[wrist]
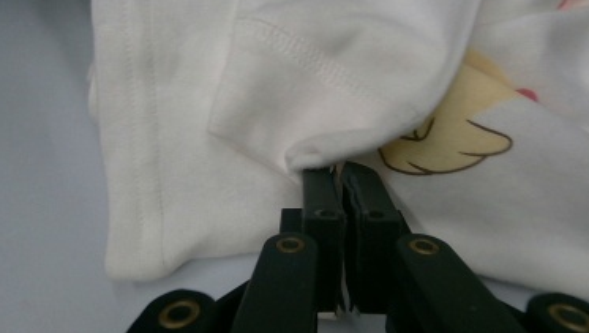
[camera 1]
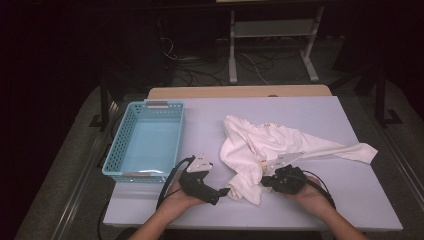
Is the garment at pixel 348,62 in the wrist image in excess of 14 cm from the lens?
No.
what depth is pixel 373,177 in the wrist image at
9.0 cm.
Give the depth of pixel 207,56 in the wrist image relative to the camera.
11.2 cm.
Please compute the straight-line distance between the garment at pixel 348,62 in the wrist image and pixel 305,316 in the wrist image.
6.9 cm.
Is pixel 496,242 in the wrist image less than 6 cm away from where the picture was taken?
No.
